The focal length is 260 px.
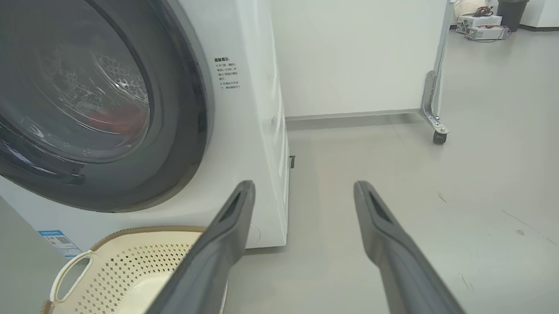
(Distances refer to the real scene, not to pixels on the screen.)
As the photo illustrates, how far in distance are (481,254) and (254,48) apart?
687mm

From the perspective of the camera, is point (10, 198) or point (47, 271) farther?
point (47, 271)

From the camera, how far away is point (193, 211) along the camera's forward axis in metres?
0.569

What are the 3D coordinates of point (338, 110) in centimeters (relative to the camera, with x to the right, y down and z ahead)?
(26.2, -20.5, 114.0)

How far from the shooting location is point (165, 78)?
1.258 feet

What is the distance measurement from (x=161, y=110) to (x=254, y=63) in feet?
0.538

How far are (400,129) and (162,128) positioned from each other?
3.413 ft

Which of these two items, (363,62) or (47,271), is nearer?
(47,271)

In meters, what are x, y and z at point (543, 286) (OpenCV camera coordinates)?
(0.573, 0.277, 0.466)

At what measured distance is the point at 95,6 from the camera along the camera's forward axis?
1.205 feet

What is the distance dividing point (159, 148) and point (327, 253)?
0.463 metres

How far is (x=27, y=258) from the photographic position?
0.754 m

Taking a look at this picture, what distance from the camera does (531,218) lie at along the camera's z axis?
62.8 centimetres

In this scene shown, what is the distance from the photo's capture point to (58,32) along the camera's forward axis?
44.0cm

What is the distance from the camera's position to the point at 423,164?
2.974ft

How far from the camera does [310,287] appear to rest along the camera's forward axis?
55.6 centimetres

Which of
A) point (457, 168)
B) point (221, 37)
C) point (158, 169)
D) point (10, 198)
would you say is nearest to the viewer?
point (221, 37)
